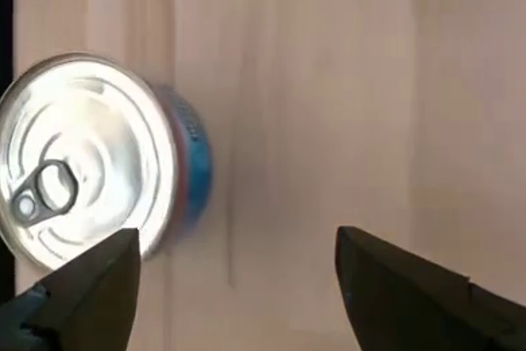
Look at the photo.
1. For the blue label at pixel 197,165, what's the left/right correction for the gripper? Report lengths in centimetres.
left by 1.1 centimetres
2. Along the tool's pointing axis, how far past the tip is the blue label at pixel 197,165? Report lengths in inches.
2.3 inches
